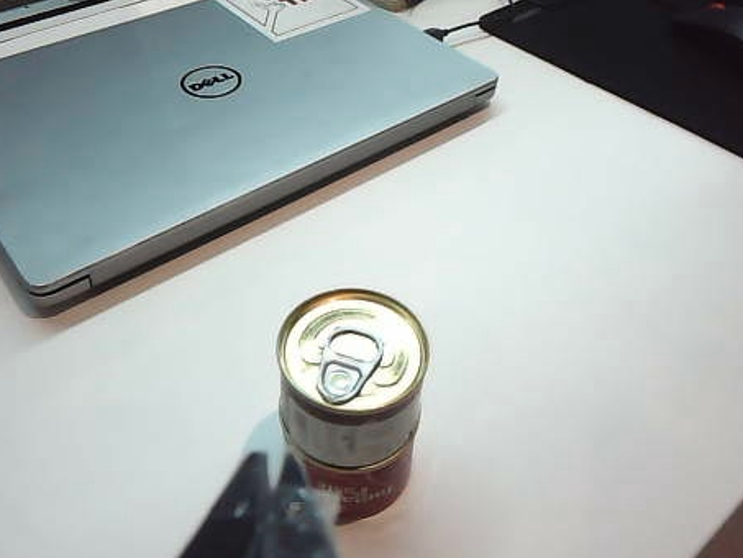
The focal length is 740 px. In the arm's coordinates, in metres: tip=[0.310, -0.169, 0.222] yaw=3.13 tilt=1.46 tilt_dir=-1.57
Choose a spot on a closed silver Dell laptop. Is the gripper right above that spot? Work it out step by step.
Closed silver Dell laptop: pixel (194, 127)
Spot straight below the gripper: below the picture
Error right in the picture ≈ -0.091 m
Error up in the picture ≈ 0.326 m
Picture right, in the arm's axes = (cos(yaw), sin(yaw)) = (cos(3.13), sin(3.13)) = (-1.000, 0.012)
Picture up, in the arm's axes = (-sin(yaw), cos(yaw)) = (-0.012, -1.000)
Move = error right × picture right + error up × picture up = -0.091 × (-1.000, 0.012) + 0.326 × (-0.012, -1.000) = (0.087, -0.327) m
Goal = tip + move = (0.310, -0.169) + (0.087, -0.327) = (0.397, -0.496) m
Distance to move = √(0.087² + (-0.327)²) = 0.338 m
Lined up (within 0.02 m)? 0.338 ≥ 0.02, so no
